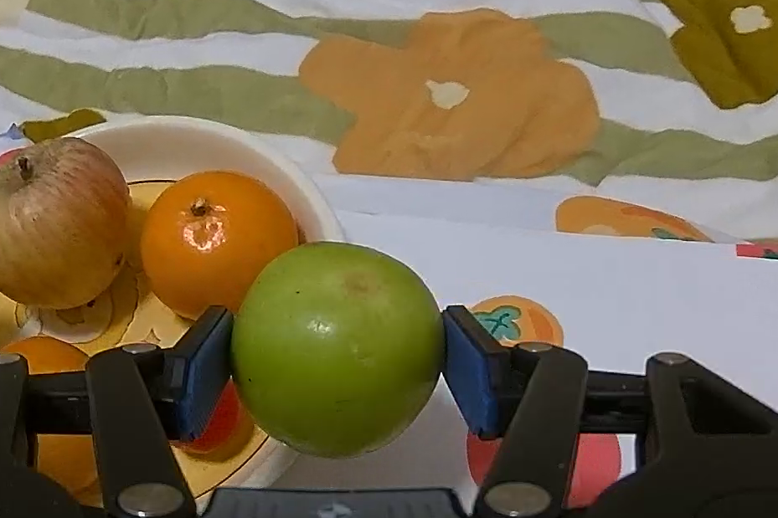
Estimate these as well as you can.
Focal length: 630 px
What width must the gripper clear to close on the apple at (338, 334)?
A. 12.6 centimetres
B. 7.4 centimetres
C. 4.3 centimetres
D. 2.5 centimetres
C.
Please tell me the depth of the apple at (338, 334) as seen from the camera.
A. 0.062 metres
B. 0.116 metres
B.
